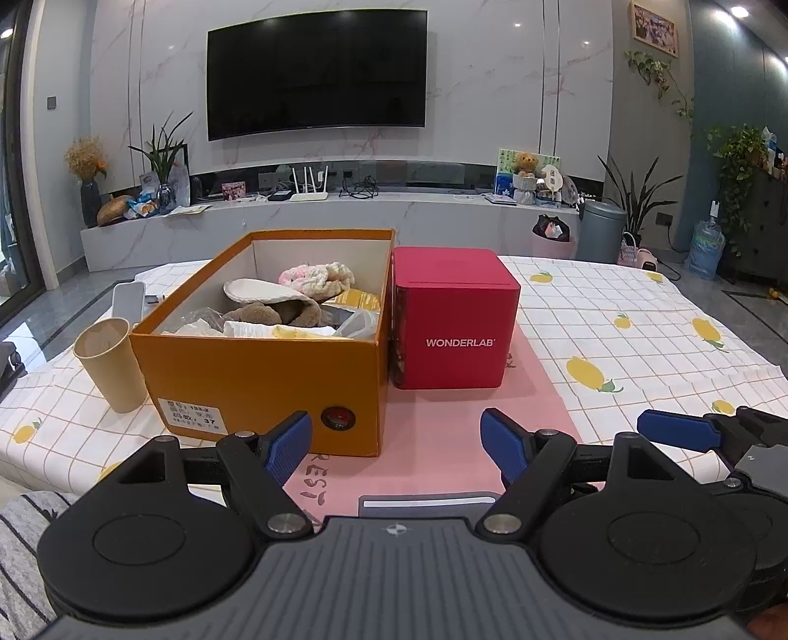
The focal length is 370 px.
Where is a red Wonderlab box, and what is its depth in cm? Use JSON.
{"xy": [455, 299], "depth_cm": 32.3}
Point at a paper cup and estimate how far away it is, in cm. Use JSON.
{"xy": [108, 372], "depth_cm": 28.4}
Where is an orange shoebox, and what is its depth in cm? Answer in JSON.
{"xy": [209, 387], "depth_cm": 25.5}
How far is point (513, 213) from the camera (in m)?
1.78
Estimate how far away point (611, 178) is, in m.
1.90
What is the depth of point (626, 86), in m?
1.58
